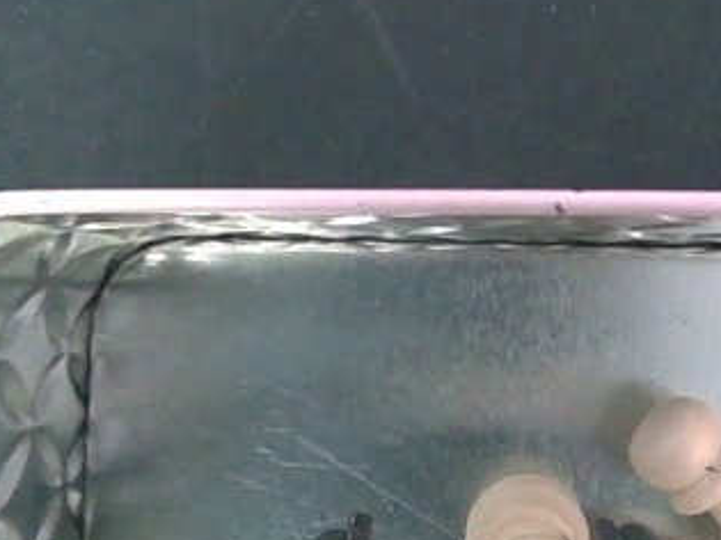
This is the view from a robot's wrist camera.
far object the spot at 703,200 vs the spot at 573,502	the spot at 573,502
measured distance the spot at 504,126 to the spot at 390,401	41 millimetres
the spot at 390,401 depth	121 millimetres
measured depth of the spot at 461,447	120 millimetres
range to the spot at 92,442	126 millimetres
